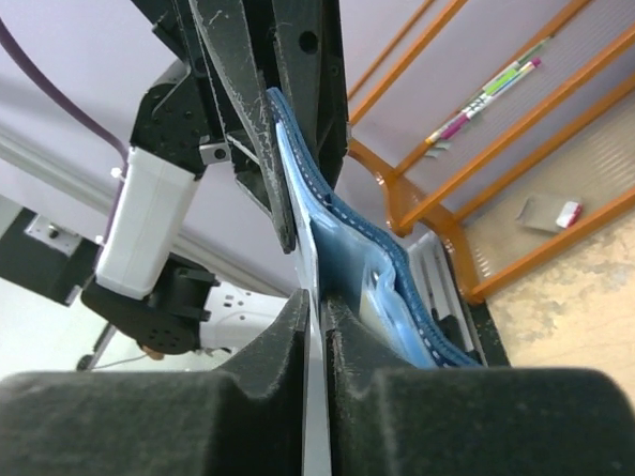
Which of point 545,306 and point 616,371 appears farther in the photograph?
point 545,306

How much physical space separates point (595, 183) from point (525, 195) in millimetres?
100

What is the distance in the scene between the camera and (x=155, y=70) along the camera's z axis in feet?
1.938

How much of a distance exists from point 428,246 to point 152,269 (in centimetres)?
49.9

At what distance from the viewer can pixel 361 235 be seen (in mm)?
112

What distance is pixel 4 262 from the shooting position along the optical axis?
1.051 m

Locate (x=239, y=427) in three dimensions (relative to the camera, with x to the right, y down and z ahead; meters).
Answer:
(-0.007, 0.018, 0.039)

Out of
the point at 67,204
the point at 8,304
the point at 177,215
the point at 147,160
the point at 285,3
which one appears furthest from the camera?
the point at 8,304

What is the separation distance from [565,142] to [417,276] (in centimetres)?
30.4

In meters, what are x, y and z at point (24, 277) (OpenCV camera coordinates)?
(-0.757, 0.102, 1.070)

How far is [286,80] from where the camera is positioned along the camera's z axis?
0.546 feet

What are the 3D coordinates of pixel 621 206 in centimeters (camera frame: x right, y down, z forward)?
(33.6, -3.4, 46.0)

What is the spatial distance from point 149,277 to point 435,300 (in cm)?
43.6

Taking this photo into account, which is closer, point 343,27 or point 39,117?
point 343,27

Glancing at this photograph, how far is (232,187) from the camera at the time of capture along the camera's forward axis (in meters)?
0.710

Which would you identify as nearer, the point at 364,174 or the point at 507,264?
the point at 507,264

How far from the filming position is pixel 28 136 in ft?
2.150

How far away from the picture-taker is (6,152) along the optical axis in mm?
649

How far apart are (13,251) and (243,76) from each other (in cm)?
117.2

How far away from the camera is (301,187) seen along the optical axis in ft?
0.412

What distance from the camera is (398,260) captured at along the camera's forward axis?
109 mm

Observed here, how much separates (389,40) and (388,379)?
583 millimetres

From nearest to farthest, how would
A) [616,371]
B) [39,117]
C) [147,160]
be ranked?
[147,160] → [616,371] → [39,117]
